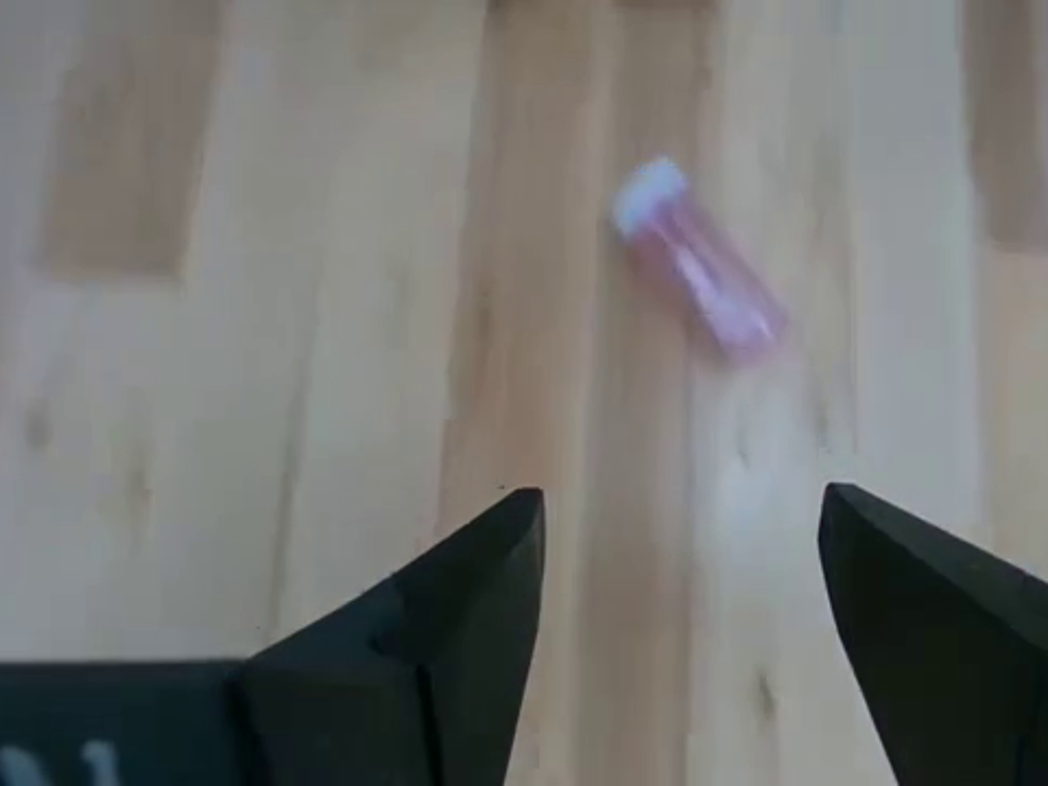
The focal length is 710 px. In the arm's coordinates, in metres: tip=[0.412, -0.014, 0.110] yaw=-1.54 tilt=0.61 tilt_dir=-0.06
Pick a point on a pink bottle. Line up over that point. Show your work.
Pink bottle: pixel (688, 260)
Going straight down, the gripper lands at: (630, 546)
Error right in the picture ≈ 0.019 m
Error up in the picture ≈ 0.092 m
Picture right, in the arm's axes = (cos(yaw), sin(yaw)) = (cos(-1.54), sin(-1.54)) = (0.031, -1.000)
Picture up, in the arm's axes = (-sin(yaw), cos(yaw)) = (1.000, 0.031)
Move = error right * picture right + error up * picture up = 0.019 * (0.031, -1.000) + 0.092 * (1.000, 0.031) = (0.093, -0.016) m
Goal = tip + move = (0.412, -0.014) + (0.093, -0.016) = (0.505, -0.030) m
Distance to move = sqrt(0.093^2 + (-0.016)^2) = 0.094 m
Lined up already (within 0.02 m)? 0.094 >= 0.02, so no
